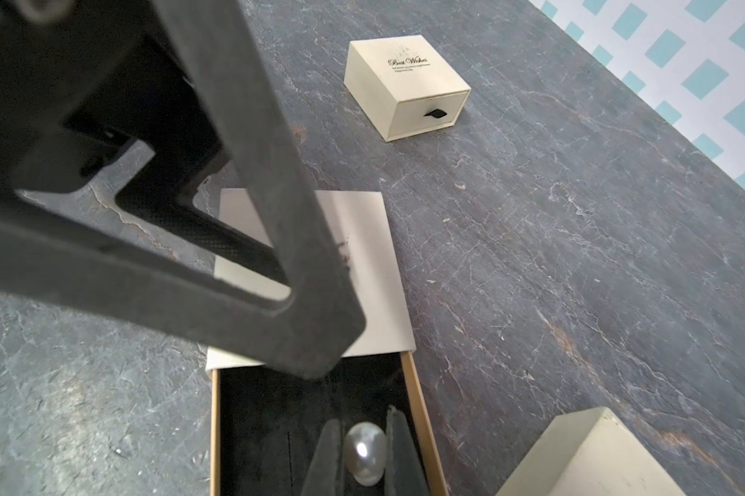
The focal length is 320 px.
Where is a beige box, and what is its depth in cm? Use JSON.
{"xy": [400, 79], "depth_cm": 25.9}
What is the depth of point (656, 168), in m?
0.334
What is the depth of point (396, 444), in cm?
8.0
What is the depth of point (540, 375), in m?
0.196
